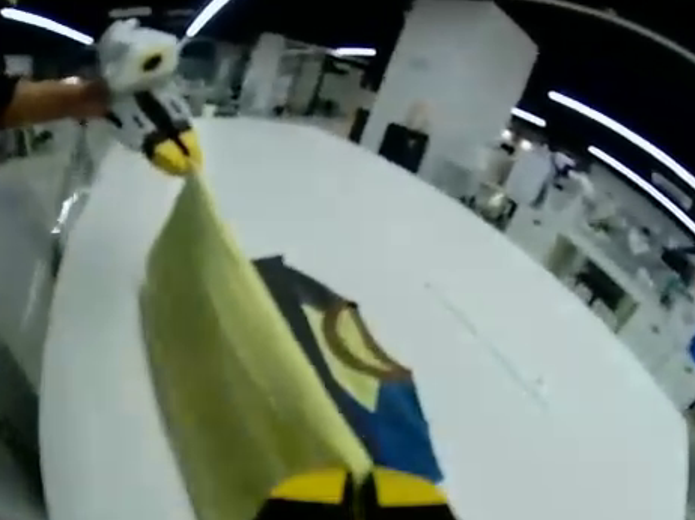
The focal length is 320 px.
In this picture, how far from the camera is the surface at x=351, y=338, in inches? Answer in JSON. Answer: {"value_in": 14.2}
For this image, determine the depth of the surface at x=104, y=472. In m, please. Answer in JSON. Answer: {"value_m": 0.151}
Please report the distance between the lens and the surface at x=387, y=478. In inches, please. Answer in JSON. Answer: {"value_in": 3.6}
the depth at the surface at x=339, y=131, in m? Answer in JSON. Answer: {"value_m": 4.846}
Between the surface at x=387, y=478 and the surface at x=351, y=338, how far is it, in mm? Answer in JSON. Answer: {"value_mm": 271}
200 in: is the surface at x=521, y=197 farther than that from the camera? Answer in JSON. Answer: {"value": false}
